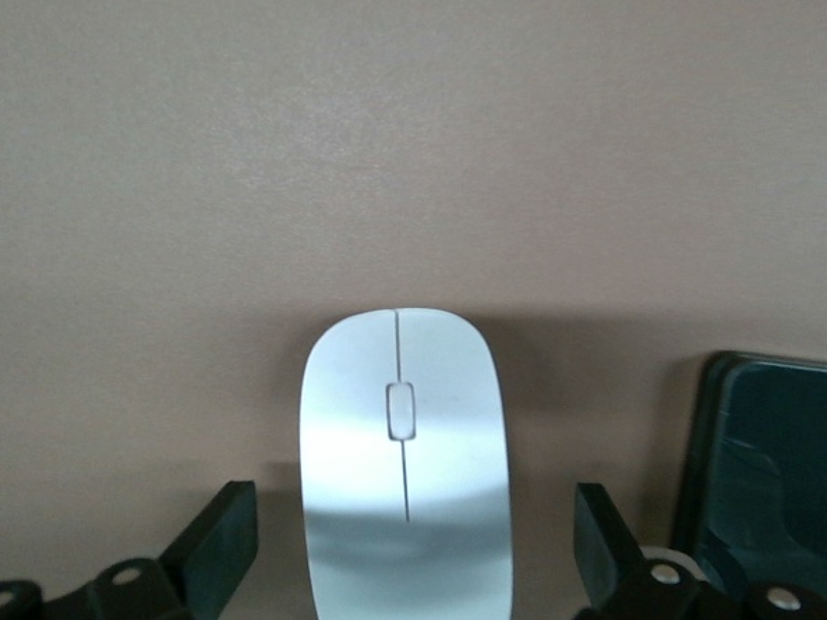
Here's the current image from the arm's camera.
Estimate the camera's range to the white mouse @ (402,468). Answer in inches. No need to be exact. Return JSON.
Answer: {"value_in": 6}
